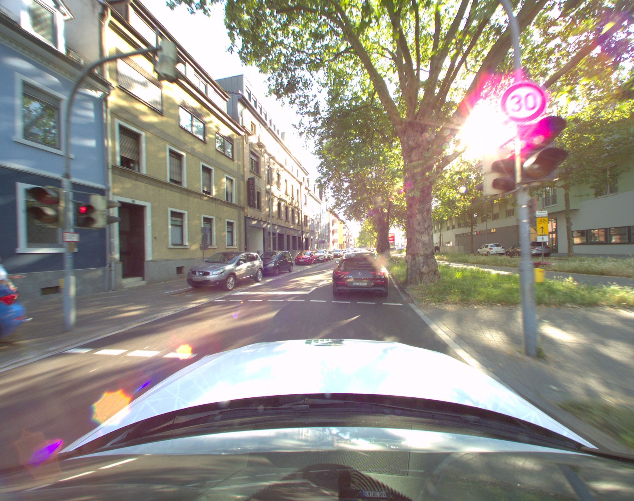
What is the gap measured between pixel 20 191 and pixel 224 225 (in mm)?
10178

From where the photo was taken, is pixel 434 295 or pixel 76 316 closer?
pixel 76 316

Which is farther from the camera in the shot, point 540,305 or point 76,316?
point 540,305

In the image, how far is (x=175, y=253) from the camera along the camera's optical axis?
506 inches

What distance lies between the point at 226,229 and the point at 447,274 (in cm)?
1450

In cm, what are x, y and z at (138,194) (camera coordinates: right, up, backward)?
(-842, 250, -1094)

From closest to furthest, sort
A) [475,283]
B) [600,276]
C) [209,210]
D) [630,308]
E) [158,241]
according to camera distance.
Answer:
[630,308], [475,283], [600,276], [158,241], [209,210]

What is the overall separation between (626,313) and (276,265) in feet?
44.4

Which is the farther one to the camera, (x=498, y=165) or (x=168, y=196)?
(x=168, y=196)

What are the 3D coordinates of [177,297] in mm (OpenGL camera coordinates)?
(-5130, -1690, -8470)

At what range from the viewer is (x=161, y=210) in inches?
474

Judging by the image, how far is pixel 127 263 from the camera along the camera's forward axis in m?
11.3

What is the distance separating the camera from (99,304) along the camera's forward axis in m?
7.29

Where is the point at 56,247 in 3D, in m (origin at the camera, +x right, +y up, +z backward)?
(-9.12, 0.07, -8.16)

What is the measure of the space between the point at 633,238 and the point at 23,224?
35096mm

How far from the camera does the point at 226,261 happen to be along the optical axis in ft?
37.8

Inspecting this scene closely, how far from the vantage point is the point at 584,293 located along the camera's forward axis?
6.02 metres

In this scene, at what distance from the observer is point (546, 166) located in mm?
3088

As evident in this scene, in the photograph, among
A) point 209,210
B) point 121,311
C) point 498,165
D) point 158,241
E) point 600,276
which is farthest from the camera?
point 209,210

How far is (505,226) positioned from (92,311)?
146 feet

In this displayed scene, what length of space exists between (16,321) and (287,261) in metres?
12.6

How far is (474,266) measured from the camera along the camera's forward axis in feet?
49.1

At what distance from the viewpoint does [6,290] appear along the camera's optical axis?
13.7 feet
